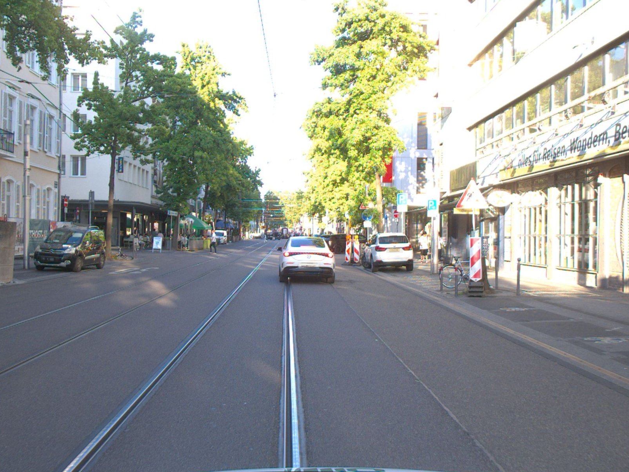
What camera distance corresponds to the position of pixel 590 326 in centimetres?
1126

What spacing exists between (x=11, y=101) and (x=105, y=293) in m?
20.5

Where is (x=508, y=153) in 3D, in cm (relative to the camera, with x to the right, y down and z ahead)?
(783, -315, 2574)

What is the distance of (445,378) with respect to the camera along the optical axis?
23.5 feet

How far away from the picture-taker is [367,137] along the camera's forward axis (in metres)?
34.4

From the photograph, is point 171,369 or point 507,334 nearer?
point 171,369

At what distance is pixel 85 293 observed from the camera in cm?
1599

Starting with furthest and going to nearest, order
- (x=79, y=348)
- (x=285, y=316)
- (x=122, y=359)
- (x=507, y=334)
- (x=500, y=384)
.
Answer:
(x=285, y=316) > (x=507, y=334) > (x=79, y=348) > (x=122, y=359) > (x=500, y=384)

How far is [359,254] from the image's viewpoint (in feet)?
115

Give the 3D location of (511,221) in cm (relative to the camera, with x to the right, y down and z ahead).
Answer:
(833, -60, 2703)

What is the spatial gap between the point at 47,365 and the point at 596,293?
47.6 ft

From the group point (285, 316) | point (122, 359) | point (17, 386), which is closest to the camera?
point (17, 386)

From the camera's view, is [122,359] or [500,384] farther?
[122,359]

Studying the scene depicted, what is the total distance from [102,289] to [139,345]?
935 centimetres

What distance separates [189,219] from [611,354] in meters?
59.5

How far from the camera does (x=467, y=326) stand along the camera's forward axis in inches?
447

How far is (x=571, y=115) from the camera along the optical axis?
1778 centimetres

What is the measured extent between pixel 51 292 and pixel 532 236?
687 inches

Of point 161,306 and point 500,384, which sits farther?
point 161,306

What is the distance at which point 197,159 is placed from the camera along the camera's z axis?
49.9 meters

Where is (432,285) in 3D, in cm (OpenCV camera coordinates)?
(381, 152, 2064)

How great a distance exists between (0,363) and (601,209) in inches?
683

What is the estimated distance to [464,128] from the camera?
32452 millimetres
